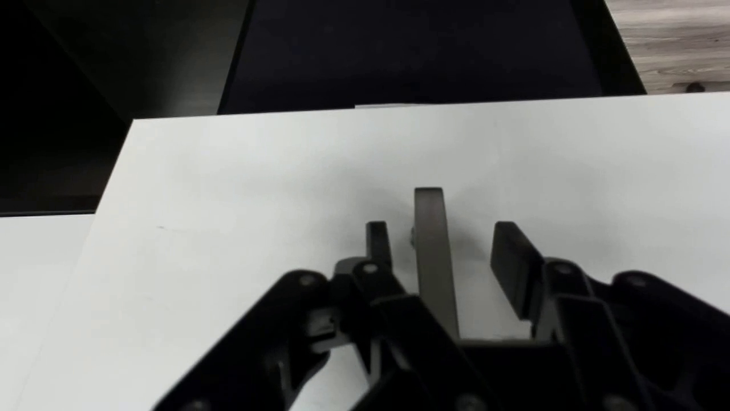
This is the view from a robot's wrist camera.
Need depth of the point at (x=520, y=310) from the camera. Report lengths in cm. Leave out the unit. 14.2
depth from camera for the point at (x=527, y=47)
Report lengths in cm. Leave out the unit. 38.0
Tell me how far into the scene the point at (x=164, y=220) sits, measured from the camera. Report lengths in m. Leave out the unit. 0.223
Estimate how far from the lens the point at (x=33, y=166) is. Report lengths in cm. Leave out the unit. 58.0
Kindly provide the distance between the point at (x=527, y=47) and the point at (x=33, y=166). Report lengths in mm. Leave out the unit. 645
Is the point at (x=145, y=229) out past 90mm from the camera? Yes
